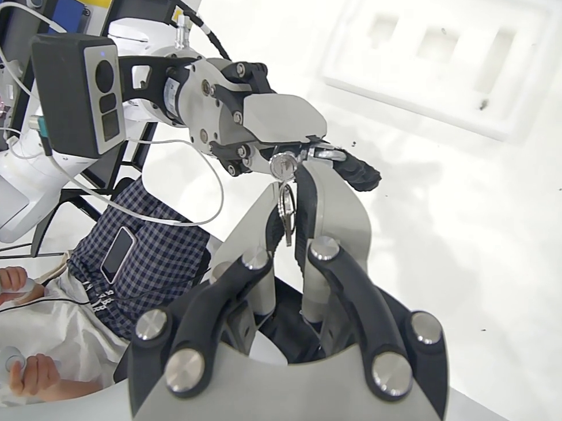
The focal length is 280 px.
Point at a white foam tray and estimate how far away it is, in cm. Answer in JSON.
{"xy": [457, 50], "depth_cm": 40.1}
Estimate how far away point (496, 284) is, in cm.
39.6
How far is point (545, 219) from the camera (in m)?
0.38
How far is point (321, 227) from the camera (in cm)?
9.5
